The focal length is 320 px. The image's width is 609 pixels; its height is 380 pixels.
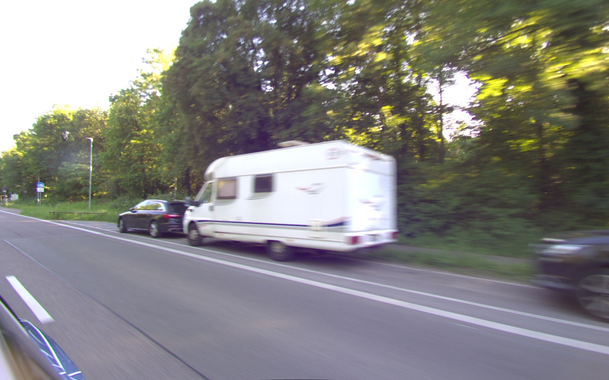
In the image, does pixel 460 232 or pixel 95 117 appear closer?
pixel 460 232

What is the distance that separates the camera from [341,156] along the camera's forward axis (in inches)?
255

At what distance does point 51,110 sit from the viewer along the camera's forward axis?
6016 centimetres

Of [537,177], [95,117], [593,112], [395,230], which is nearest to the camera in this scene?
[395,230]

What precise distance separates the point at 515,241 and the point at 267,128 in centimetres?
1193

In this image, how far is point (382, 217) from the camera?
745 cm

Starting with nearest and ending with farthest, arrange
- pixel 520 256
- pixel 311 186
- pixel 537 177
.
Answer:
1. pixel 311 186
2. pixel 520 256
3. pixel 537 177

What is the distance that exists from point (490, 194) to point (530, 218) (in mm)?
1386

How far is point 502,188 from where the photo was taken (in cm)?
1100

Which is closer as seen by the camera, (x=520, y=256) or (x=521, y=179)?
(x=520, y=256)

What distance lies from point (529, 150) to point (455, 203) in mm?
8170

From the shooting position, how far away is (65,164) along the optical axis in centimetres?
4531

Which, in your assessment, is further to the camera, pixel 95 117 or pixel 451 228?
pixel 95 117

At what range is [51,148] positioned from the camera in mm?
48945

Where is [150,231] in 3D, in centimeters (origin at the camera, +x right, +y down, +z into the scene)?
(-574, 158, 1218)

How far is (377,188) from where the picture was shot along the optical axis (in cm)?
733

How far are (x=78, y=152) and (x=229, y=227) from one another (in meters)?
49.0

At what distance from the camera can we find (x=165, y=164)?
27159 mm

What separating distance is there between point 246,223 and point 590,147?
435 inches

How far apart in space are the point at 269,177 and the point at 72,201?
52383 mm

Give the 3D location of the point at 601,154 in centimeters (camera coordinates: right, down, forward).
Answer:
(938, -104, 984)

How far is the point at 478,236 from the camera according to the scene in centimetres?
1061

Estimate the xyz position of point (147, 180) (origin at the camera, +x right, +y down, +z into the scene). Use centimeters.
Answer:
(-1537, -79, 3205)
